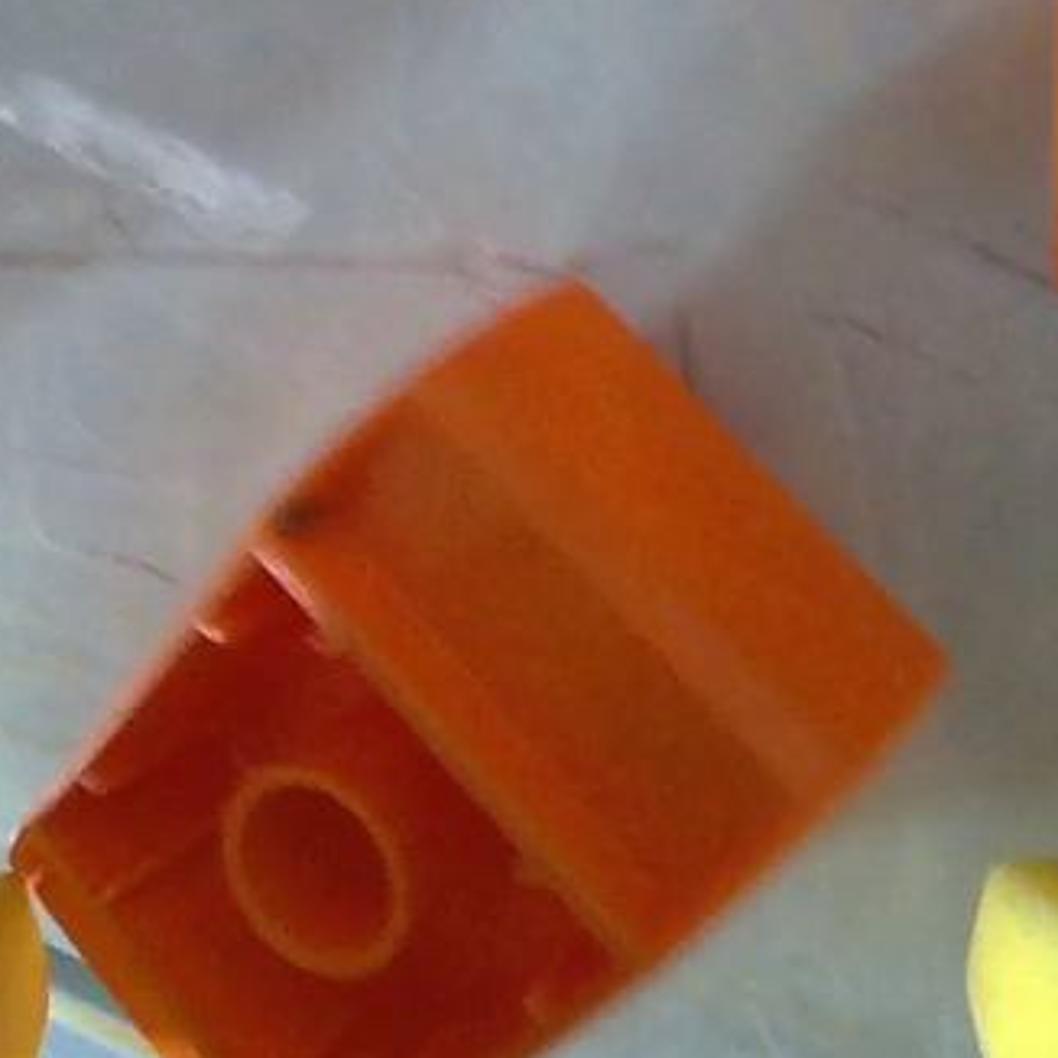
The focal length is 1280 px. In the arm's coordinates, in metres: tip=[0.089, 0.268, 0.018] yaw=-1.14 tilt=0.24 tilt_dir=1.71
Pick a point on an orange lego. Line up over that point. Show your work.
Orange lego: pixel (491, 741)
Going straight down, the gripper lands at: (528, 847)
Gap right in the image ≈ 0.003 m
Gap up in the image ≈ 0.027 m
Image right, in the arm's axes = (cos(yaw), sin(yaw)) = (cos(-1.14), sin(-1.14)) = (0.418, -0.909)
Image up, in the arm's axes = (-sin(yaw), cos(yaw)) = (0.909, 0.418)
Move = gap right × image right + gap up × image up = 0.003 × (0.418, -0.909) + 0.027 × (0.909, 0.418) = (0.026, 0.009) m
New position = tip + move = (0.089, 0.268) + (0.026, 0.009) = (0.115, 0.277) m
Length of the move = √(0.026² + 0.009²) = 0.028 m
Already lined up (within 0.02 m)? 0.028 ≥ 0.02, so no
